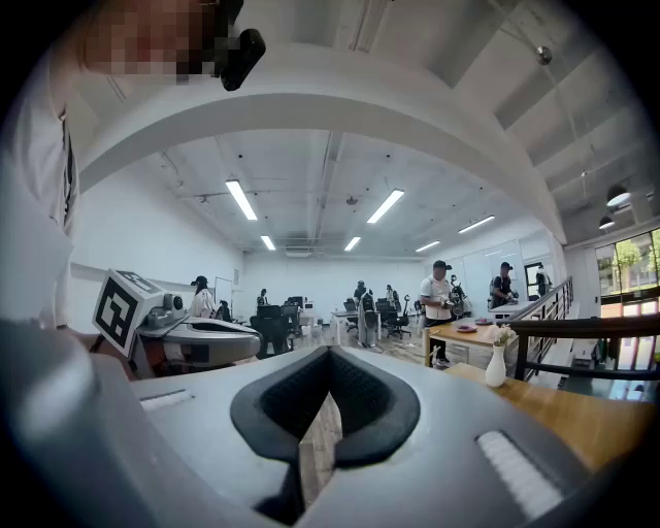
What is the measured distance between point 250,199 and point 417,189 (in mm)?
4013

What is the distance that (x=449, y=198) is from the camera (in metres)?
3.56

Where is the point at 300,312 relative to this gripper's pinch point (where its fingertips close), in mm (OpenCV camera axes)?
(-970, 1450, 4991)

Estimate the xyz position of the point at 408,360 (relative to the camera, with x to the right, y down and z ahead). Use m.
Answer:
(1.400, 1.625, 2.348)

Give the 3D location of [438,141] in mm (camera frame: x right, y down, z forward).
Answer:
(710, -825, 722)

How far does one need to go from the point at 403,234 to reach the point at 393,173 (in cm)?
364.8

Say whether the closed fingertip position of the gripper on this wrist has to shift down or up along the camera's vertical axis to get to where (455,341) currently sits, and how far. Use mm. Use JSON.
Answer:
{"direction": "down", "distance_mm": 655}

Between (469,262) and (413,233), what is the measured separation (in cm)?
246.0

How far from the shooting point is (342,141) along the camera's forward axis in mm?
1911

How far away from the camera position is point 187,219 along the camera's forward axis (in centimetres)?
264.9

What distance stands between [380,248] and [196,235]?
612.0cm

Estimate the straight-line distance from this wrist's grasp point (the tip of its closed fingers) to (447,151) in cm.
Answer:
136.8

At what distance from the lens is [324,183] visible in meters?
2.97

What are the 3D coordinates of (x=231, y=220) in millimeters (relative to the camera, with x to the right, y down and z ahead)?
(-2725, -1344, 3818)

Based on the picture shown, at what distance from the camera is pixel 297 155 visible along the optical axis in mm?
2205

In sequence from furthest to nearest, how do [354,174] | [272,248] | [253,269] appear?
[253,269], [272,248], [354,174]

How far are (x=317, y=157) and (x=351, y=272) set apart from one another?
4.38m

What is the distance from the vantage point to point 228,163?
207.9 centimetres

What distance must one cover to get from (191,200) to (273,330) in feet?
10.83

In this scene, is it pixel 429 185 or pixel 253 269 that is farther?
pixel 253 269

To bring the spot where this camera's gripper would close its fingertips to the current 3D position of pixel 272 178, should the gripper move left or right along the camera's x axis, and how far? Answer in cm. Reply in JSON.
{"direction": "left", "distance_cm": 108.7}

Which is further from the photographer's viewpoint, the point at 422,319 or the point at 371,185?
the point at 371,185

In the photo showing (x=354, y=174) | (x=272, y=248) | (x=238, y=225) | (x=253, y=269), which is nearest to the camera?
(x=354, y=174)

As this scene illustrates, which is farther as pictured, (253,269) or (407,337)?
(253,269)

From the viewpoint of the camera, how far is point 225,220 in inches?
148.15

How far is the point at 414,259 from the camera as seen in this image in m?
6.29

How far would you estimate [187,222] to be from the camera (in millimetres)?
2669
